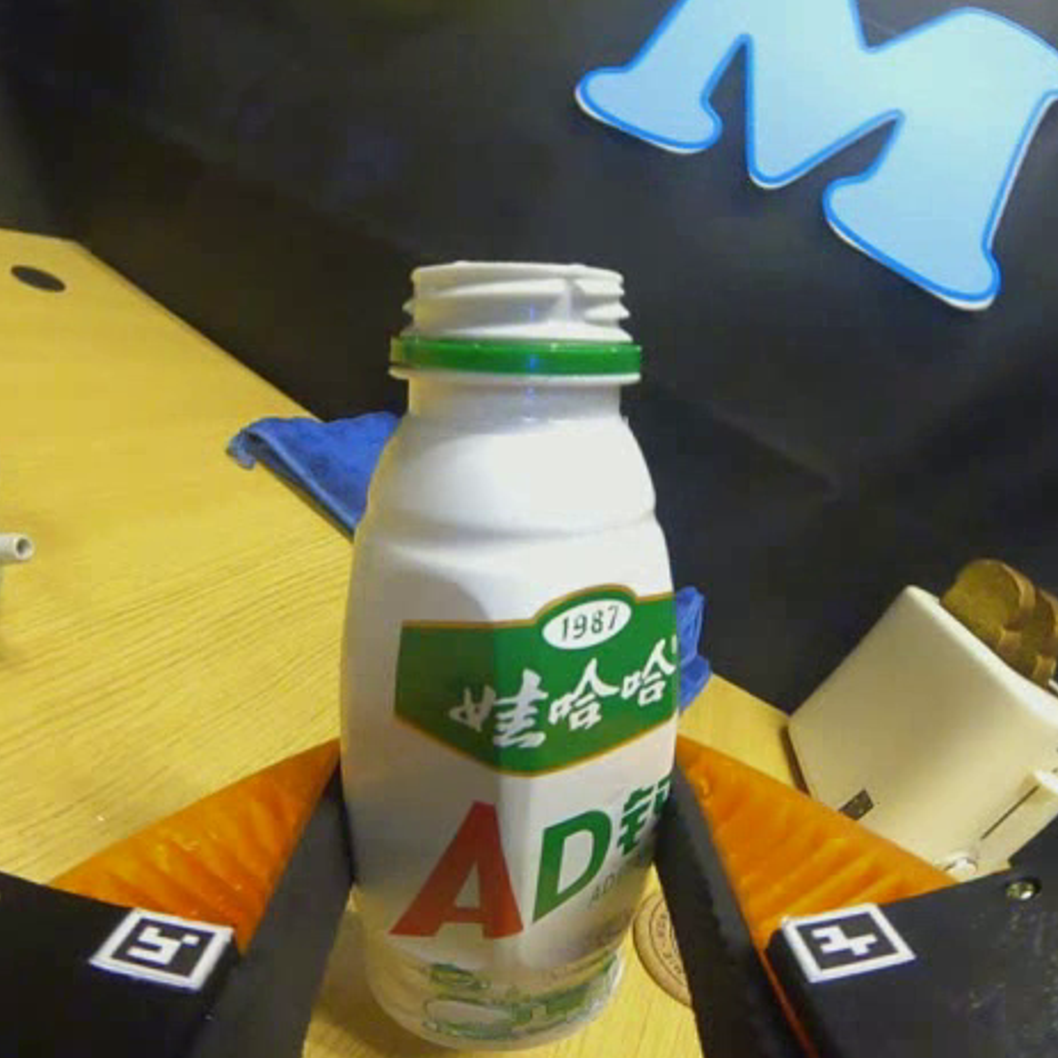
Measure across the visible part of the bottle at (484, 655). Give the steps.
Actual size ≈ 5.0 cm
Opposite edges: (343, 655), (677, 655)
Apparent size = 677 - 343 = 334 px
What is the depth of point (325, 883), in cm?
10.2
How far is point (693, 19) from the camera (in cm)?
47.2
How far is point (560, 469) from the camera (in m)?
0.099
